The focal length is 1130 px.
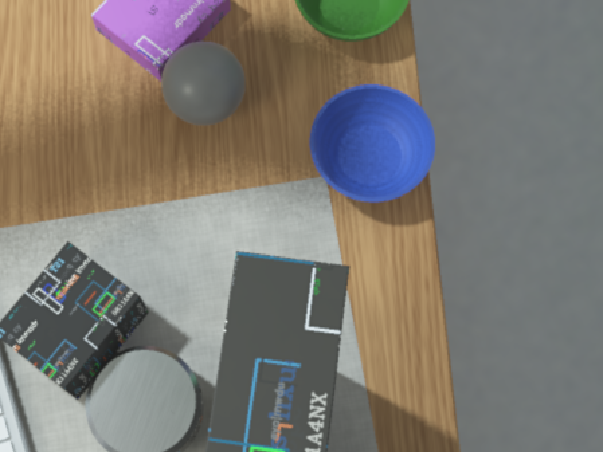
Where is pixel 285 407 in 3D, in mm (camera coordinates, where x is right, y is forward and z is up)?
(-8, 554, -88)

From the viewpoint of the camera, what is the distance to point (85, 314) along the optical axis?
2.678ft

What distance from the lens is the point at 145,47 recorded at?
0.908 metres

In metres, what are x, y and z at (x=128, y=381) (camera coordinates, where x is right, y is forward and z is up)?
(-0.127, 0.824, -0.114)

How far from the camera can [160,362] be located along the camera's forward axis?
82.8 cm

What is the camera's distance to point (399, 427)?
2.799 ft

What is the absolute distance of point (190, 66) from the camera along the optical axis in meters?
0.863

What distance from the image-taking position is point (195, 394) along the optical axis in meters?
0.822

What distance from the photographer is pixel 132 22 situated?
0.914 m

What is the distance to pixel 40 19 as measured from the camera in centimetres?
94.5
